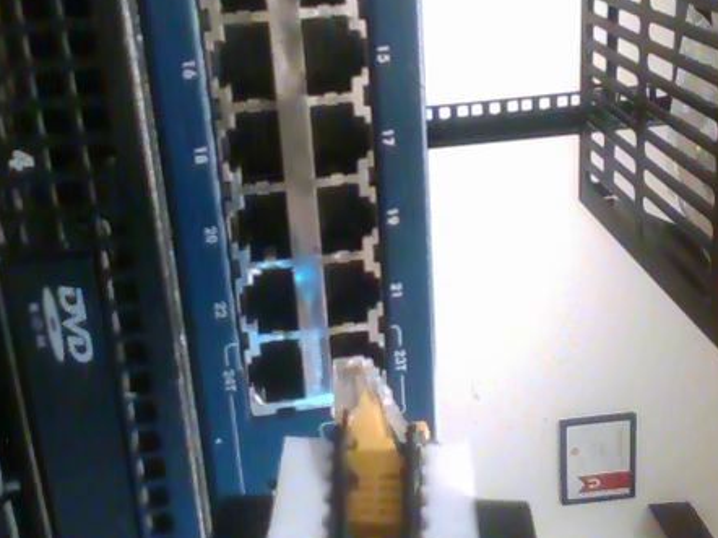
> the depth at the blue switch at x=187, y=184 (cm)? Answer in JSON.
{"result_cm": 16.4}
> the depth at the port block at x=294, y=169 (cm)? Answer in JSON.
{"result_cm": 16.6}
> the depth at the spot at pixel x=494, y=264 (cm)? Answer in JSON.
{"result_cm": 429.6}
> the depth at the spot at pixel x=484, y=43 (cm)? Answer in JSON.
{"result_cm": 109.1}
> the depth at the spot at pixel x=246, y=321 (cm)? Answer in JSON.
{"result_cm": 17.6}
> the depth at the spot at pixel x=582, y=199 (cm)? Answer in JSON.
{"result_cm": 63.5}
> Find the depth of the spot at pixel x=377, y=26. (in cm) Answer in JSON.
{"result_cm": 15.8}
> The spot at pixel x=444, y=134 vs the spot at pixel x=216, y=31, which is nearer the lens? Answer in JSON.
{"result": "spot at pixel x=216, y=31"}
